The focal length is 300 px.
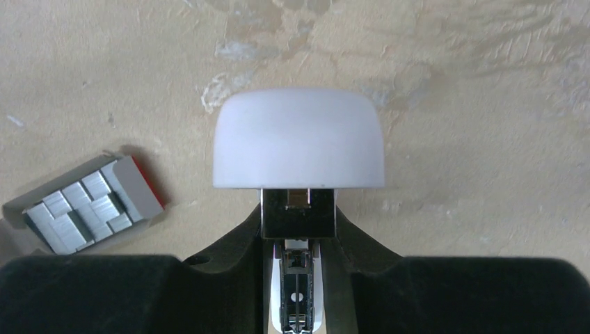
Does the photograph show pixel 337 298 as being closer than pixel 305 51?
Yes

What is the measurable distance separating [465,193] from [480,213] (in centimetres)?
1.6

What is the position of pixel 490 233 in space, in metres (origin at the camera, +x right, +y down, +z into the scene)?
(0.111, 0.036, 0.174)

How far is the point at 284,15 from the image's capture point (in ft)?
0.495

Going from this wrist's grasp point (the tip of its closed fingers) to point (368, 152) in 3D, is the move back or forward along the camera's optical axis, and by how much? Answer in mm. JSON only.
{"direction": "back", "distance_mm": 58}

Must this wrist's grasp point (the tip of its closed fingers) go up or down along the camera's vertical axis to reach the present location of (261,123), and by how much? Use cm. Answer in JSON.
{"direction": "up", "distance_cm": 3.0}

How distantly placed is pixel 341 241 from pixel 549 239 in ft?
0.522

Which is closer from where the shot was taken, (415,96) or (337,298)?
(337,298)

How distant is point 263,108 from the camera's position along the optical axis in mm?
93

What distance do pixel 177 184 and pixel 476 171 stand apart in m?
0.167

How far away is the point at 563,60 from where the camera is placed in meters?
0.154

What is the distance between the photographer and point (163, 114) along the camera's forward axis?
6.38 inches

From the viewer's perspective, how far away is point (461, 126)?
0.162 meters

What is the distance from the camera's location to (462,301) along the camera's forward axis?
3.1cm

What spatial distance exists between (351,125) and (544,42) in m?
0.135

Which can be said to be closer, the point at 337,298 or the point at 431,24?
the point at 337,298

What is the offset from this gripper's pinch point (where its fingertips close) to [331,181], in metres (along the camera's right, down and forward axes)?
(0.011, -0.013, -0.062)

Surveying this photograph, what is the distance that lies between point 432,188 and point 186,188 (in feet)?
0.455

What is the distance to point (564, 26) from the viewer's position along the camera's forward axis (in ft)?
0.493

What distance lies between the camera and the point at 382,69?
0.156 meters

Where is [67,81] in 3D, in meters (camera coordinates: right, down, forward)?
(-0.124, -0.048, 0.159)

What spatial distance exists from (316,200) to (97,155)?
137mm

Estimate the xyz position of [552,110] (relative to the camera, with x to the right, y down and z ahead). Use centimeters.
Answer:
(13.4, -3.3, 15.9)

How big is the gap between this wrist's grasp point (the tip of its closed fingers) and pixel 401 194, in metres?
0.062

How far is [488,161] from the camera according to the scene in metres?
0.165
